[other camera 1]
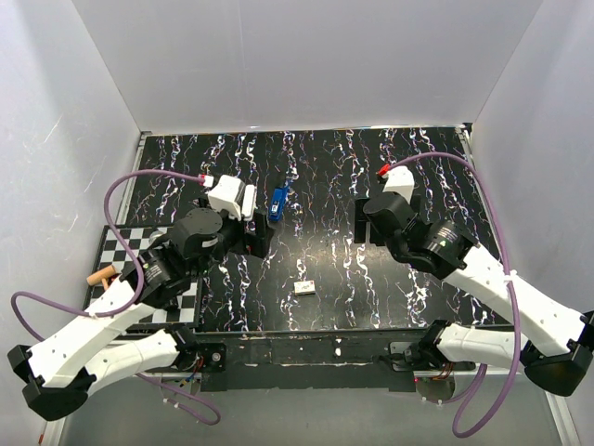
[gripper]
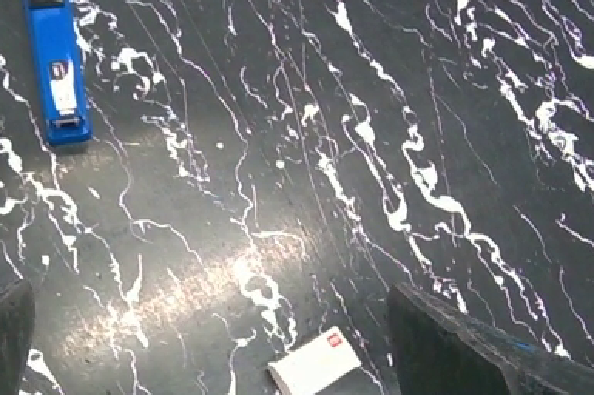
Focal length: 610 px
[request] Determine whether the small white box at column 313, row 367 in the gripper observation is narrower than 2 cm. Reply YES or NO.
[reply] NO.
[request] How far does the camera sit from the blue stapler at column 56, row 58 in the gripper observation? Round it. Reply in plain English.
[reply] 42 cm from the camera.
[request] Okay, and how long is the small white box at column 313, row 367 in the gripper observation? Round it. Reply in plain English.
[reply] Around 6 cm, longest side.
